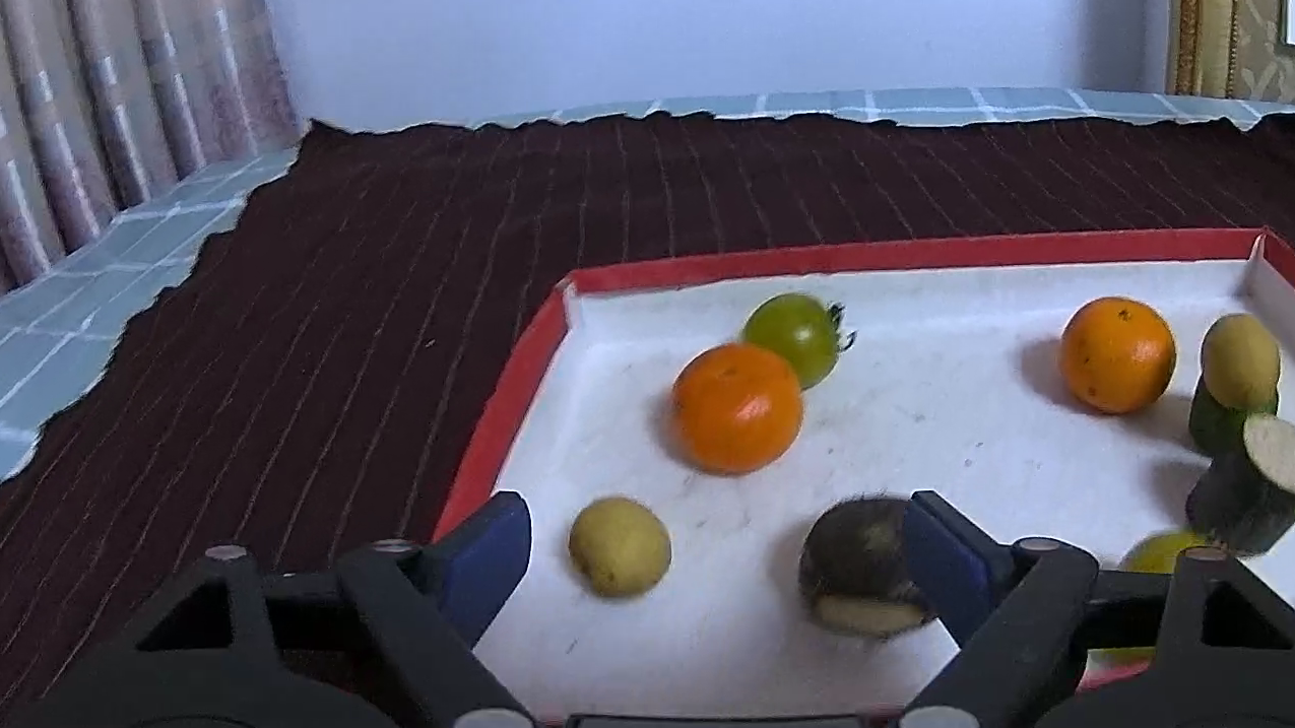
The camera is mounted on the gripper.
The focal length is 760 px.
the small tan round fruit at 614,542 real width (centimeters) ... 3
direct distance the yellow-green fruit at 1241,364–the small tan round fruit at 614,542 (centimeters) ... 19
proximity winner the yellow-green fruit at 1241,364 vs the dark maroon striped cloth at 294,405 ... yellow-green fruit
